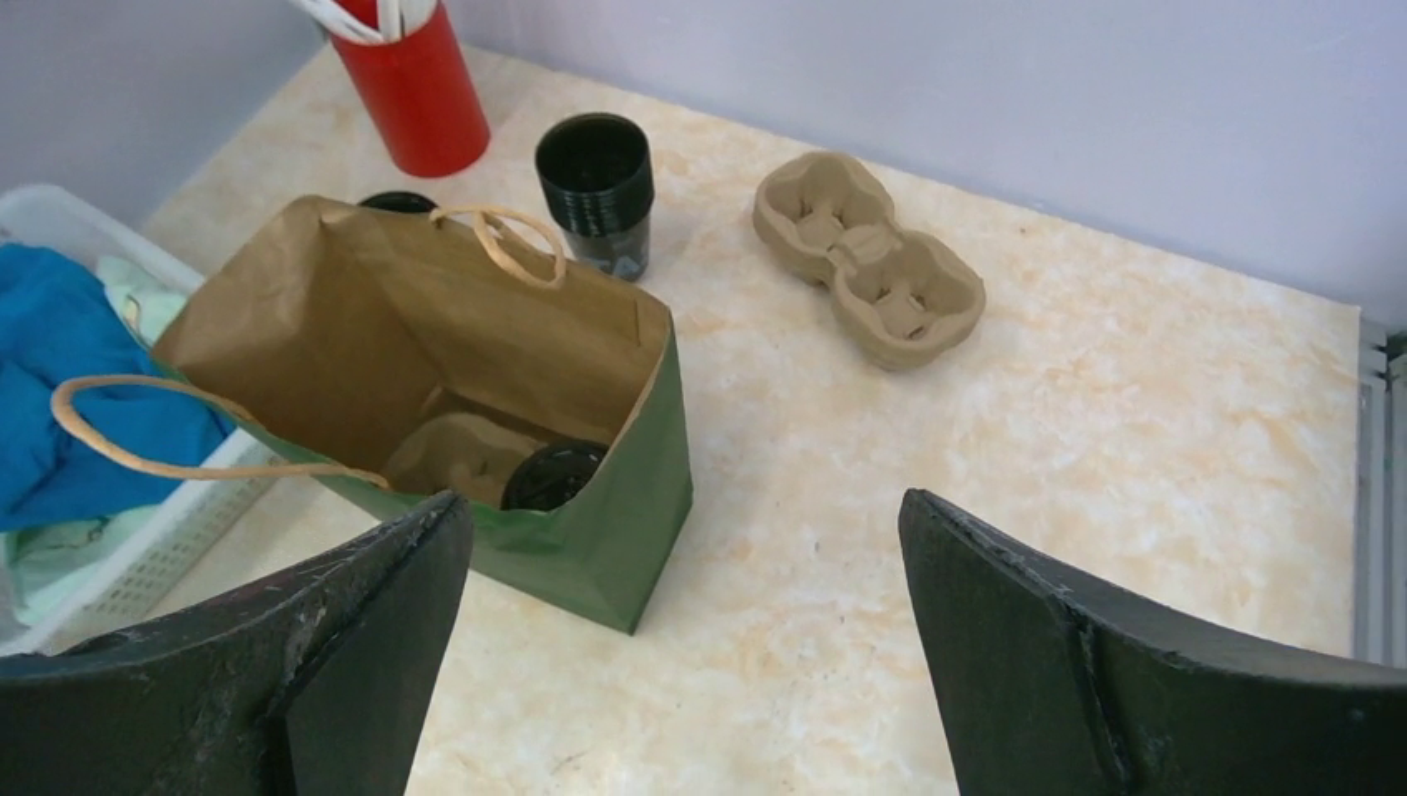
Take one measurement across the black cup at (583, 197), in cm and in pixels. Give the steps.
True span ≈ 8.2 cm
Opposite edges: (546, 197), (652, 197)
Span in the image = 652 − 546 = 106 px
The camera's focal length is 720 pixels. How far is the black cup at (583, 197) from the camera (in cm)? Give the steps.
Depth = focal length × true span / span in the image = 720 × 8.2 / 106 = 55.7 cm
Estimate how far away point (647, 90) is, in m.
0.785
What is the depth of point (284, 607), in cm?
8.4
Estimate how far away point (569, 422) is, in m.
0.513
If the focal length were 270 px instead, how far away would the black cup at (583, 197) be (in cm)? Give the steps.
Depth = focal length × true span / span in the image = 270 × 8.2 / 106 = 20.9 cm
